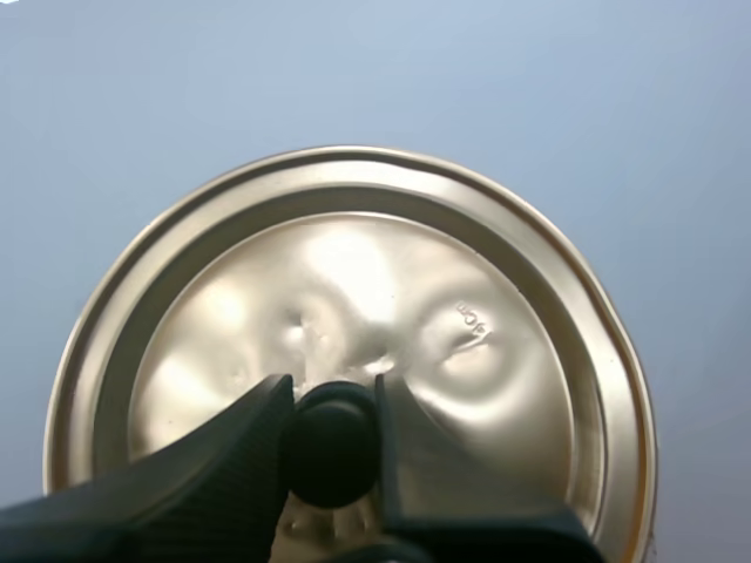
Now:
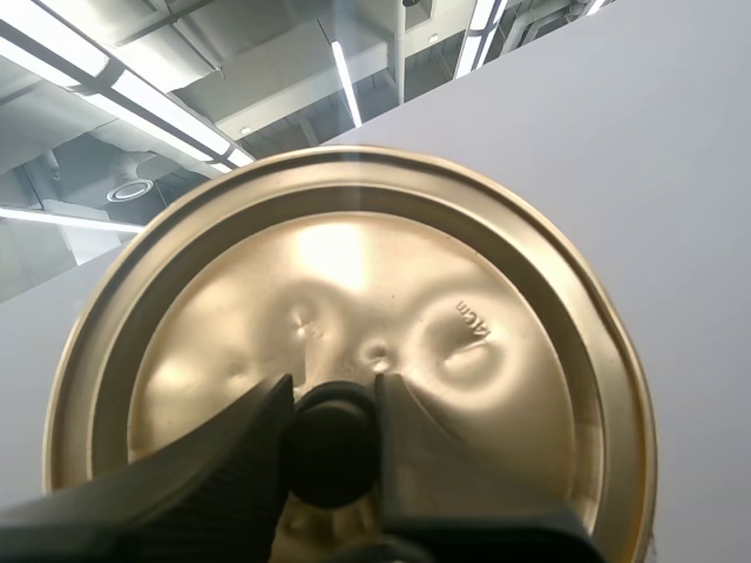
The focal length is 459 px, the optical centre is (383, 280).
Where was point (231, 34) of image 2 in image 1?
out of view
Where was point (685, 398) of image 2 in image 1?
hidden
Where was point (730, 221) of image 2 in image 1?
[601, 81]
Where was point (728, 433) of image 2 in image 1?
hidden
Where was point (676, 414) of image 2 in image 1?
hidden
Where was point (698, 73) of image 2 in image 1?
out of view
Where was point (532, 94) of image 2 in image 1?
out of view
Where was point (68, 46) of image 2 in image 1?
out of view
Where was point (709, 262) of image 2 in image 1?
[576, 126]
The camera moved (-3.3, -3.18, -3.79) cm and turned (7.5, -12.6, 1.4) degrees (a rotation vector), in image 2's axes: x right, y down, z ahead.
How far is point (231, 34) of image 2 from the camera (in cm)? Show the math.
Same point in image 1: out of view, so can't triangulate
Estimated depth ≈ 51.7 cm
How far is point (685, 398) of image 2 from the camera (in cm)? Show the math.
Same point in image 1: hidden, so can't triangulate
Estimated depth ≈ 19.1 cm
